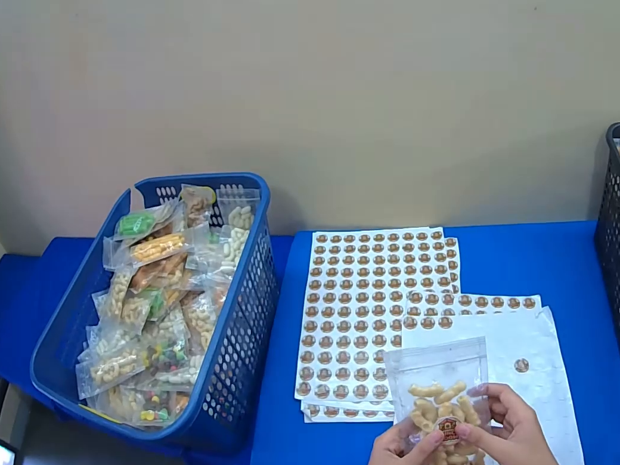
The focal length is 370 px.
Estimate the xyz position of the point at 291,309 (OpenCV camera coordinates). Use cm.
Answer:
(-4.6, 17.9, 85.0)

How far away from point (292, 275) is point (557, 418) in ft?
2.289

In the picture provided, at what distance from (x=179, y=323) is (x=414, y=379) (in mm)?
521

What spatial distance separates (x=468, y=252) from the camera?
88.1cm

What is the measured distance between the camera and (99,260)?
78.5 centimetres

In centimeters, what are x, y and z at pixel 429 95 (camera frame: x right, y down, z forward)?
(24.5, -29.4, 71.2)

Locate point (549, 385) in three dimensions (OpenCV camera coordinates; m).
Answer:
(0.474, 0.329, 0.586)

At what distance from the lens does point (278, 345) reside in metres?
0.795

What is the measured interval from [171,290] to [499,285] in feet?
2.450

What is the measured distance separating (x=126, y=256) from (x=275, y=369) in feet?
1.376

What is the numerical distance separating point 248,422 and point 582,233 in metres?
0.983

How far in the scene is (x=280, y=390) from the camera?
2.338 ft

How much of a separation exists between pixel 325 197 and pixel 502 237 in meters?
0.490

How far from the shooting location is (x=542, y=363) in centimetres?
62.3

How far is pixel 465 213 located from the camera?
0.898 meters

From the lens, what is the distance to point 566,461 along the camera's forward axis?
0.452 metres

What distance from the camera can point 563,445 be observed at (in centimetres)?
48.1

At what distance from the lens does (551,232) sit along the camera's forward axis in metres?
0.856
